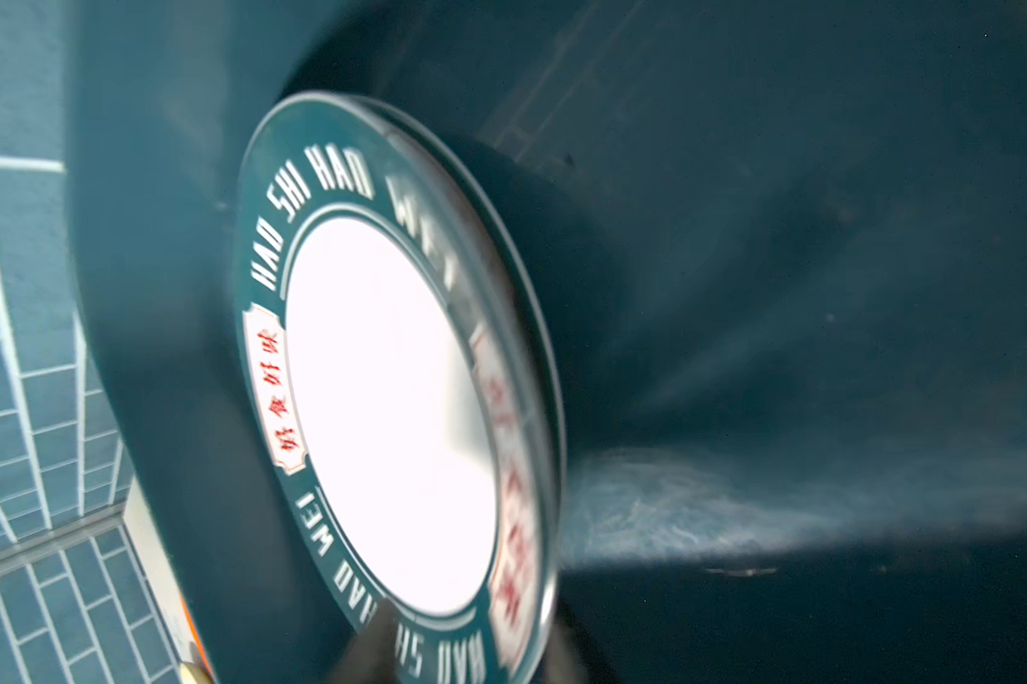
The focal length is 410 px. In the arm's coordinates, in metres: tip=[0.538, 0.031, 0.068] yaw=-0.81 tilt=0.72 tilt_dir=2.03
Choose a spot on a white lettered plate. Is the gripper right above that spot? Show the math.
White lettered plate: pixel (391, 410)
Spot straight below the gripper: (497, 573)
Error right in the picture ≈ -0.054 m
Error up in the picture ≈ 0.025 m
Picture right, in the arm's axes = (cos(yaw), sin(yaw)) = (cos(-0.81), sin(-0.81)) = (0.689, -0.724)
Picture up, in the arm's axes = (-sin(yaw), cos(yaw)) = (0.724, 0.689)
Move = error right × picture right + error up × picture up = -0.054 × (0.689, -0.724) + 0.025 × (0.724, 0.689) = (-0.019, 0.056) m
Goal = tip + move = (0.538, 0.031) + (-0.019, 0.056) = (0.519, 0.087) m
Distance to move = √((-0.019)² + 0.056²) = 0.059 m
Lined up (within 0.02 m)? 0.059 ≥ 0.02, so no
